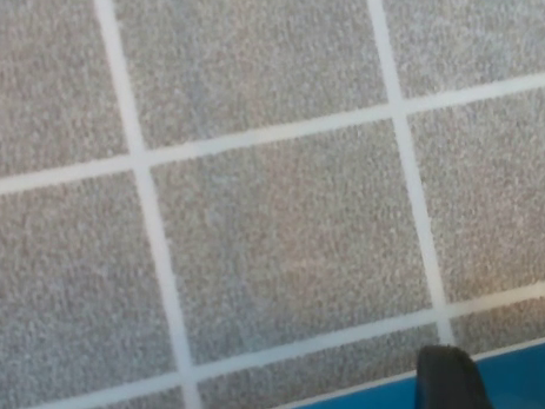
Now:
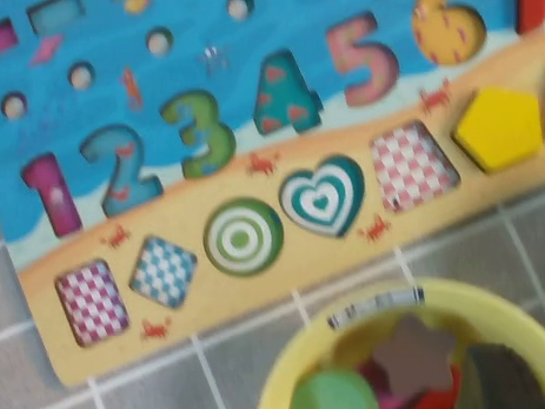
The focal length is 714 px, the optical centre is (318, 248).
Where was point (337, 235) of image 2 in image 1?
out of view
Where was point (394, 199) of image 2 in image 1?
out of view
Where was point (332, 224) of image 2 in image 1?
out of view
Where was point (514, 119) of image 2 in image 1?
out of view
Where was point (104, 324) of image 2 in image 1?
out of view
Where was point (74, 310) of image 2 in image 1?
out of view
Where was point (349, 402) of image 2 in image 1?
out of view
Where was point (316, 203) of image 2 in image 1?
out of view
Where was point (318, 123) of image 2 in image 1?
out of view
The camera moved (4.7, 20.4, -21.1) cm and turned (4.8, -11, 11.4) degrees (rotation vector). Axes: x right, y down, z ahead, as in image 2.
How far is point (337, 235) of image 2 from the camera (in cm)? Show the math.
In image 1: out of view, so can't triangulate
Depth by eye ≈ 31.8 cm
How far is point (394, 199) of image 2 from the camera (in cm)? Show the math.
In image 1: out of view, so can't triangulate
Depth by eye ≈ 31.9 cm
